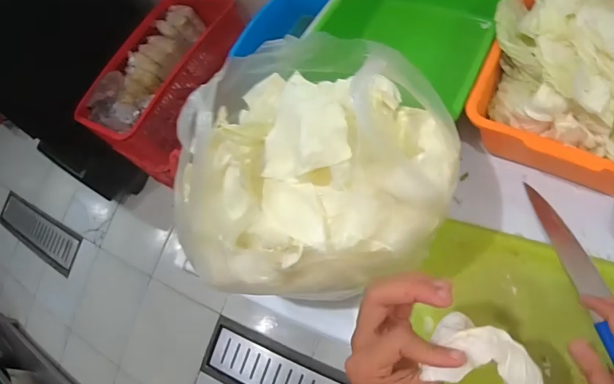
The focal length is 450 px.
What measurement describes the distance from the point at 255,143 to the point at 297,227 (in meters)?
0.09

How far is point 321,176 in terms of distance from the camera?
38.7 cm

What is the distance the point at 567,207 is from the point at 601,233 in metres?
0.06

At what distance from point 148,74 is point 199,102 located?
5.130ft

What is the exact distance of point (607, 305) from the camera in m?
0.33

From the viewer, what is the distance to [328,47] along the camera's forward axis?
16.71 inches

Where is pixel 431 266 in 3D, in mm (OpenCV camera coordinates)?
(147, 89, 512)

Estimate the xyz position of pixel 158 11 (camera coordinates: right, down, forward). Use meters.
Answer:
(-0.705, -0.809, 1.814)

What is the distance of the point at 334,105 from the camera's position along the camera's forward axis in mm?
372

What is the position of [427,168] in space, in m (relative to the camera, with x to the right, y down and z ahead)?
(0.102, -0.021, 0.377)

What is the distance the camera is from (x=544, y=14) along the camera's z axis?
42.5 cm

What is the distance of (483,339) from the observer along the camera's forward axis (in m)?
0.26

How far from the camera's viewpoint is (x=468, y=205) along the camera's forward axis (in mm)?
534

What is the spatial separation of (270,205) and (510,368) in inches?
9.88

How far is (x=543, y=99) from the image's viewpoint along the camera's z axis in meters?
0.41

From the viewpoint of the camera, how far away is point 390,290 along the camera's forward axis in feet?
0.91
